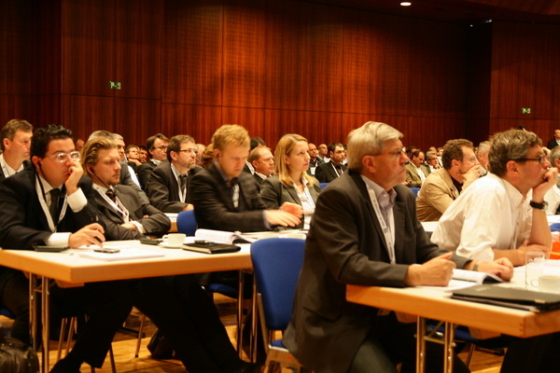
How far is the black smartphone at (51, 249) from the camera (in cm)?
356.1
